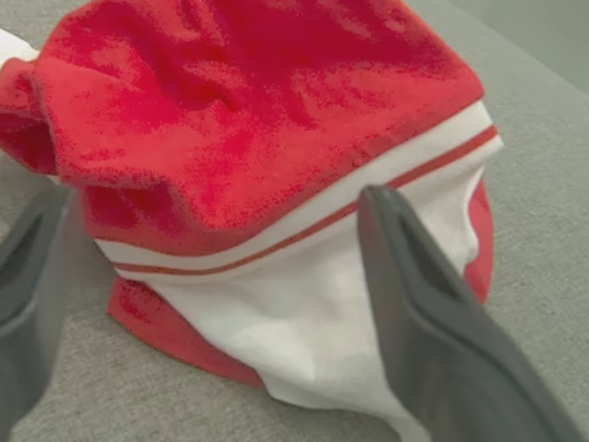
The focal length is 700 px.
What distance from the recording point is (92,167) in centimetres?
18.2

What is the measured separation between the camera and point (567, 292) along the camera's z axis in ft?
1.166

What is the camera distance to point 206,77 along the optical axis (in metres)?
0.211

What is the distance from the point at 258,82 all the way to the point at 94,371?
103 millimetres

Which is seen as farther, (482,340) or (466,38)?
(466,38)

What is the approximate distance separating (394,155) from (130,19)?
9.5cm

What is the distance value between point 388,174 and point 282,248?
3.7 centimetres

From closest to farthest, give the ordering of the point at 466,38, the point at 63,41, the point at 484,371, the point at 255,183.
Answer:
the point at 484,371 → the point at 255,183 → the point at 63,41 → the point at 466,38

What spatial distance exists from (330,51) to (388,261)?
0.123 m

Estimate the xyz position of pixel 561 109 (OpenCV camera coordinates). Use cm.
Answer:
(19.4, -8.3, 53.1)

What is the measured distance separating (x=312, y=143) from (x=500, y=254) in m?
0.186

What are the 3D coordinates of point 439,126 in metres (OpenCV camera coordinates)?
(0.039, -0.026, 0.195)

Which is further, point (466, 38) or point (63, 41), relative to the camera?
point (466, 38)

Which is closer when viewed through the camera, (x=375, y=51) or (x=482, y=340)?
(x=482, y=340)

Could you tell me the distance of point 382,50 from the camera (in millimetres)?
201

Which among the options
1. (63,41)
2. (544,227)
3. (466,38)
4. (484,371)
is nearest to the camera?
(484,371)

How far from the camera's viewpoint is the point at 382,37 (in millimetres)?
199

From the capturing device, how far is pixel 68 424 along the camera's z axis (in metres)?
0.197

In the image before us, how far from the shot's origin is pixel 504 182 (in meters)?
0.405

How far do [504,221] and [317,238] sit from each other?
19.9 cm

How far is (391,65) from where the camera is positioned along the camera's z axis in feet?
0.661

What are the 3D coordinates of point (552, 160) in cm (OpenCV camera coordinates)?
(16.1, -3.9, 45.9)

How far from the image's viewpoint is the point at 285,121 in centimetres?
20.4
